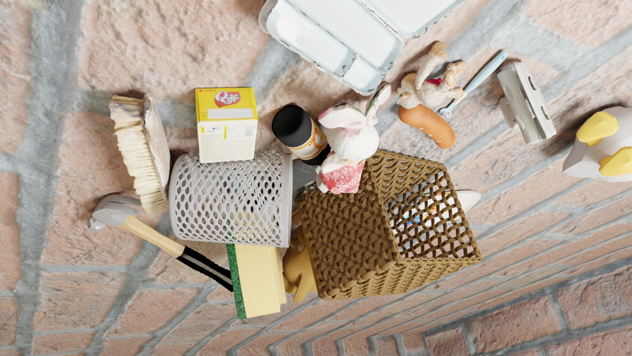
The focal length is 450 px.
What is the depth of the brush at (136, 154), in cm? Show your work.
Opposite edges: (127, 96), (158, 212)
Physical size parallel to the image plane ≈ 18.2 cm
Size in the image = √((158 − 127)² + (212 − 96)²) = 120 px
Depth = focal length × physical size ÷ size in the image = 450 × 18.2 ÷ 120 = 68.2 cm
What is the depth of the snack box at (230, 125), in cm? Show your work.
Opposite edges: (227, 87), (227, 161)
Physical size parallel to the image plane ≈ 10.9 cm
Size in the image = 161 − 87 = 74 px
Depth = focal length × physical size ÷ size in the image = 450 × 10.9 ÷ 74 = 66.3 cm
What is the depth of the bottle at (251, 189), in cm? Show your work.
Opposite edges: (223, 191), (280, 191)
Physical size parallel to the image plane ≈ 11.4 cm
Size in the image = 280 − 223 = 57 px
Depth = focal length × physical size ÷ size in the image = 450 × 11.4 ÷ 57 = 90.0 cm
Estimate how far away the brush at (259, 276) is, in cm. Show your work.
Opposite edges: (252, 245), (263, 315)
Physical size parallel to the image plane ≈ 14.6 cm
Size in the image = √((263 − 252)² + (315 − 245)²) = 71 px
Depth = focal length × physical size ÷ size in the image = 450 × 14.6 ÷ 71 = 92.5 cm
